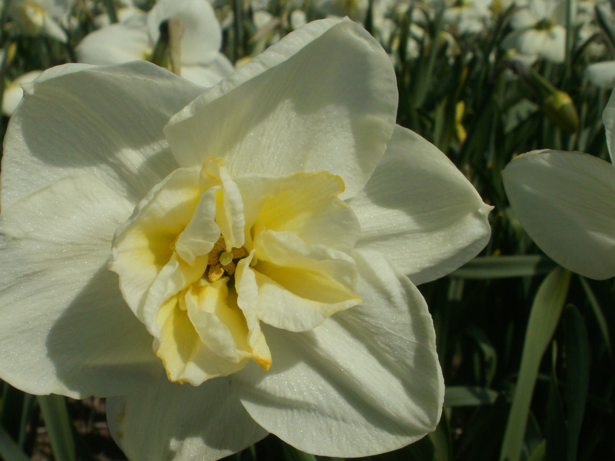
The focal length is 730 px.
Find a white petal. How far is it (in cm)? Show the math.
Position in the image: (298, 109)
Endpoints: (169, 142), (394, 82)
Span in pixels = sqrt((394 - 169)^2 + (142 - 82)^2) = 233 px
Real span ≈ 4.2 cm
Depth = focal length * real span / span in pixels = 730 * 4.2 / 233 = 13.2 cm
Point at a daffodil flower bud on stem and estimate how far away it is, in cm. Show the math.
Position in the image: (551, 100)
Endpoints: (518, 63), (577, 129)
Span in pixels = sqrt((577 - 518)^2 + (129 - 63)^2) = 89 px
Real span ≈ 3.0 cm
Depth = focal length * real span / span in pixels = 730 * 3.0 / 89 = 24.6 cm
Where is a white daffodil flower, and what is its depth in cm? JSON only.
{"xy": [224, 254], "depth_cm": 13.9}
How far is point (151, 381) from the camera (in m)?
0.138
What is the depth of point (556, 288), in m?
0.157
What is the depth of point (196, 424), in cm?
14.1
